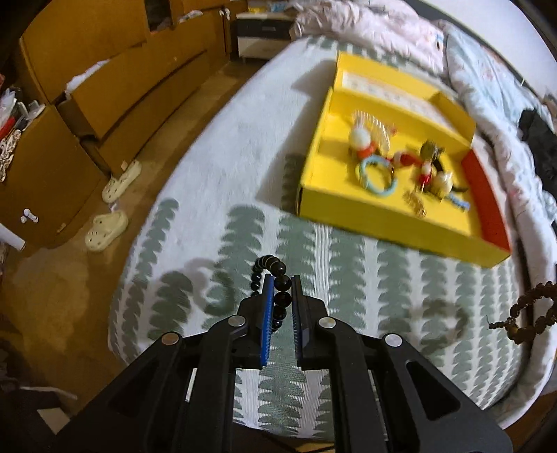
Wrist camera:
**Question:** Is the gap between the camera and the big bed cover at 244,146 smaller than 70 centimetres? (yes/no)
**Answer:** yes

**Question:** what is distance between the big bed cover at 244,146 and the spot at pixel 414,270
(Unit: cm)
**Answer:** 29.3 centimetres

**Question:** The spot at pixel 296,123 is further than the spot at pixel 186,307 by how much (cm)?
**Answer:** 13.0 centimetres

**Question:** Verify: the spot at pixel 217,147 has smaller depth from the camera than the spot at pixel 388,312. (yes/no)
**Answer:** no

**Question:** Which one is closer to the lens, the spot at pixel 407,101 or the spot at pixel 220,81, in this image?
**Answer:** the spot at pixel 407,101

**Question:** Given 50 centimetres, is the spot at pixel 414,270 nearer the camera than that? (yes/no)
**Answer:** yes

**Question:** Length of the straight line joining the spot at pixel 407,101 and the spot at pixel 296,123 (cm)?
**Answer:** 28.0 centimetres

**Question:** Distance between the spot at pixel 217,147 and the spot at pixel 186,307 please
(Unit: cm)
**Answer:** 24.0 centimetres

